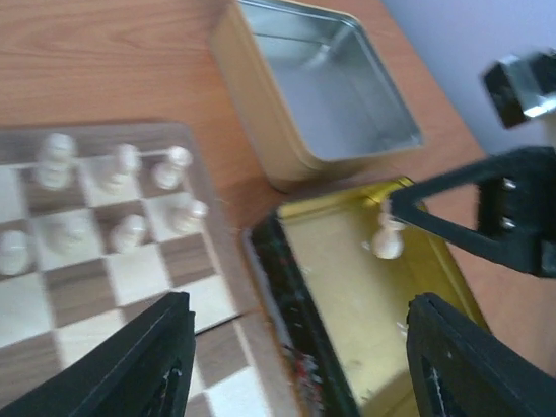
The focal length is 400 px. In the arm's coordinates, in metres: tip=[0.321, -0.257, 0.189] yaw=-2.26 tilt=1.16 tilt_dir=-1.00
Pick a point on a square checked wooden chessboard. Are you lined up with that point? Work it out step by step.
Square checked wooden chessboard: at (41, 318)
Where the gripper would land if lowered straight down: (117, 395)
Gap right in the image ≈ -0.049 m
Gap up in the image ≈ 0.027 m
Image right, in the arm's axes = (cos(yaw), sin(yaw)) = (cos(-2.26), sin(-2.26)) = (-0.636, -0.772)
Image up, in the arm's axes = (-sin(yaw), cos(yaw)) = (0.772, -0.636)
Move = gap right · image right + gap up · image up = -0.049 · (-0.636, -0.772) + 0.027 · (0.772, -0.636) = (0.052, 0.021) m
Target = tip + move = (0.321, -0.257) + (0.052, 0.021) = (0.373, -0.236) m
Distance to move = √(0.052² + 0.021²) = 0.056 m
Lined up (within 0.02 m)? 0.056 ≥ 0.02, so no
